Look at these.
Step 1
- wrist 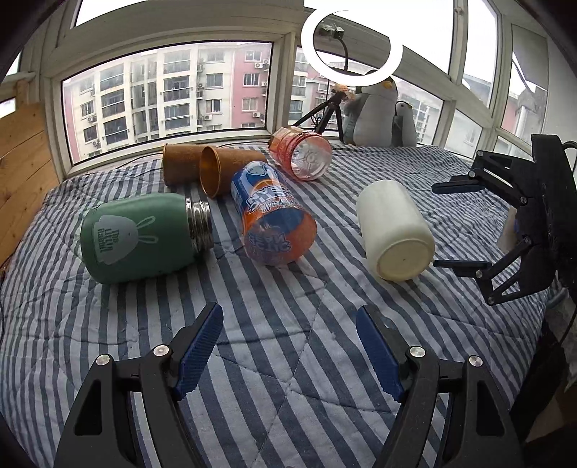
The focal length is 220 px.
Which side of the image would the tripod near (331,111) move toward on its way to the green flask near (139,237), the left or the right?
left
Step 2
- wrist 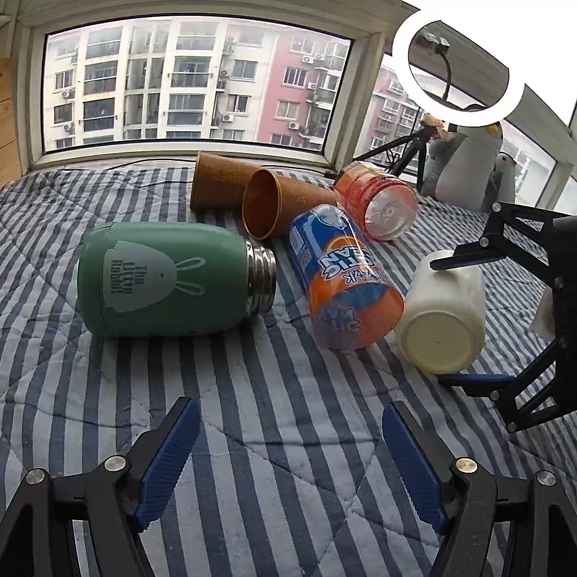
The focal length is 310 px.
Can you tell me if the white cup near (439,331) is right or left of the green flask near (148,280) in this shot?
right
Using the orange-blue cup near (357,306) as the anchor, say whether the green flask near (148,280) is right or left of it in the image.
left
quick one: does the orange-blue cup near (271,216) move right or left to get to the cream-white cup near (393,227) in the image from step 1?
right
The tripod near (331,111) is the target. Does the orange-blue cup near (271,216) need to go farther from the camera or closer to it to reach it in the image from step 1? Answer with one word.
farther
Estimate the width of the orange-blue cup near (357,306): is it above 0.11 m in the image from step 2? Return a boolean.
false
